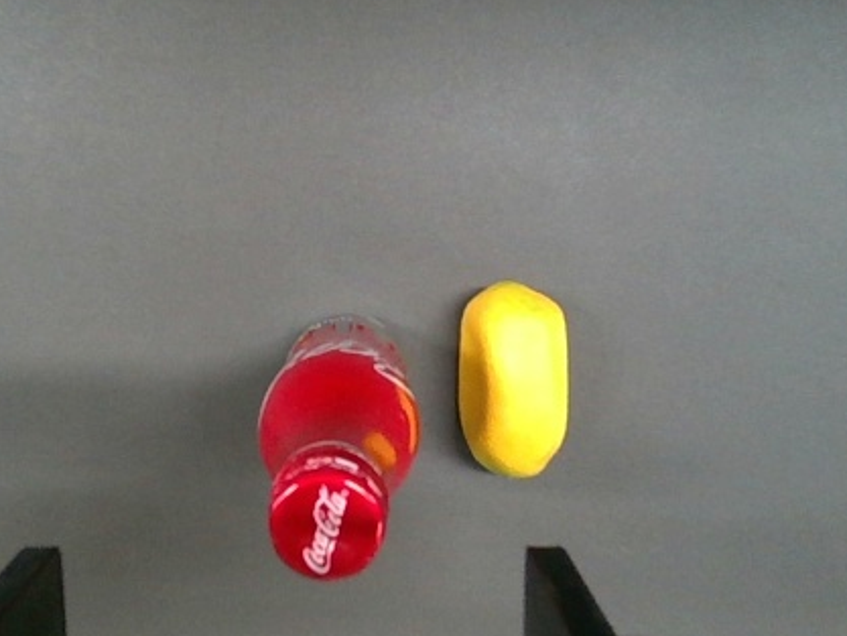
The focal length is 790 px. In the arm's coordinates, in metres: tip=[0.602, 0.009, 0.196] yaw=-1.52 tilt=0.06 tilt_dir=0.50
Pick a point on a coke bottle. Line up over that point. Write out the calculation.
Coke bottle: at (338, 454)
Where the gripper would land: (295, 520)
Error right in the picture ~ 0.010 m
Error up in the picture ~ 0.013 m
Picture right, in the arm's axes = (cos(yaw), sin(yaw)) = (cos(-1.52), sin(-1.52)) = (0.051, -0.999)
Picture up, in the arm's axes = (-sin(yaw), cos(yaw)) = (0.999, 0.051)
Move = error right * picture right + error up * picture up = 0.010 * (0.051, -0.999) + 0.013 * (0.999, 0.051) = (0.013, -0.009) m
New position = tip + move = (0.602, 0.009) + (0.013, -0.009) = (0.615, 0.000) m
Length of the move = sqrt(0.013**2 + (-0.009)**2) = 0.016 m
Lined up before the move (within 0.02 m)? 0.016 < 0.02, so yes
